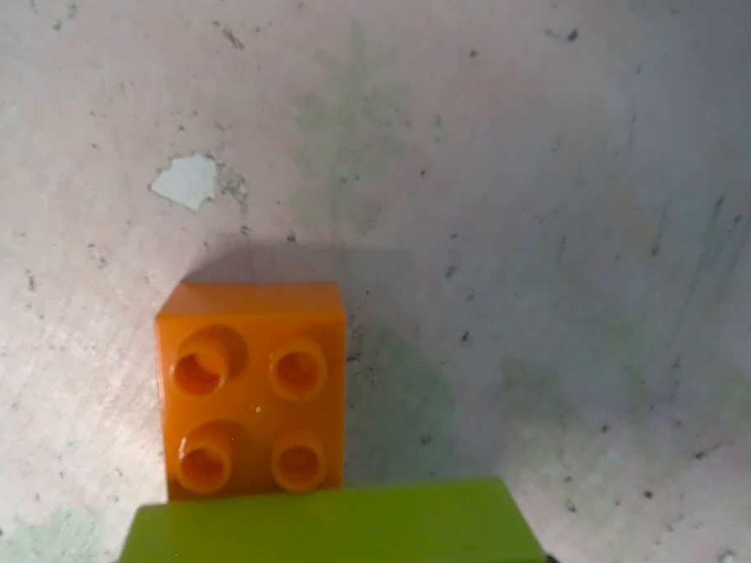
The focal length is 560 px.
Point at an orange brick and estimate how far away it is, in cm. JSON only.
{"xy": [251, 343], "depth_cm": 8.4}
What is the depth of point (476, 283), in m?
0.112
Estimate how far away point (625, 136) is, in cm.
10.6
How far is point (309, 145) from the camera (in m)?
0.105
